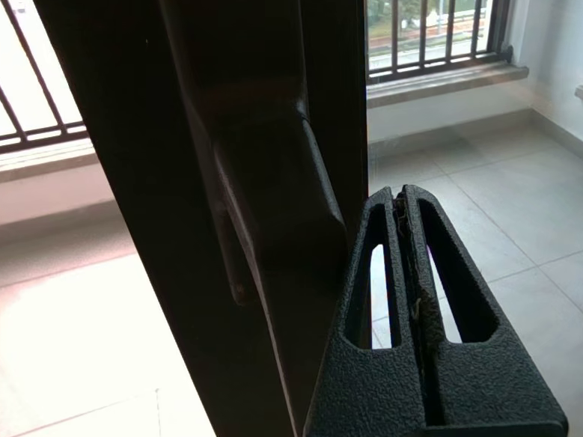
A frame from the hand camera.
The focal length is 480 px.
Input: Which is closer: pixel x=487, y=99, pixel x=190, y=408?
Output: pixel x=190, y=408
Input: Which is closer: pixel x=579, y=58, pixel x=466, y=108?
Output: pixel x=579, y=58
Input: Which is closer: pixel x=425, y=52, pixel x=139, y=387?
Output: pixel x=139, y=387
Input: What distance separates pixel x=438, y=60 from the camera? Roughly is fine.
Output: 6 feet
Input: For the log: distance between pixel x=579, y=58 and pixel x=190, y=408? Roughly is fine.
Output: 6 feet
Input: Find the real distance, not the image one, between pixel x=139, y=387 and pixel x=438, y=60. Roughly is fine.
Output: 5 feet
